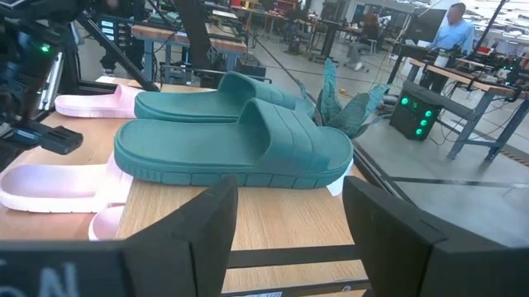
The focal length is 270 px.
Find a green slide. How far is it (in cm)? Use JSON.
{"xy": [208, 106], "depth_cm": 34.6}
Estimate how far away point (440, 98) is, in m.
3.121
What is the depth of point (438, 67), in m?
3.119
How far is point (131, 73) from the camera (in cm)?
69.9
